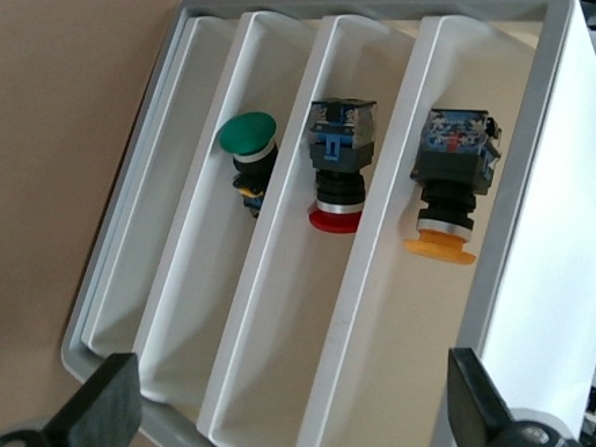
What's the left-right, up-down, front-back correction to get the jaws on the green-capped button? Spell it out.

left four centimetres, then up seven centimetres, then forward eighteen centimetres

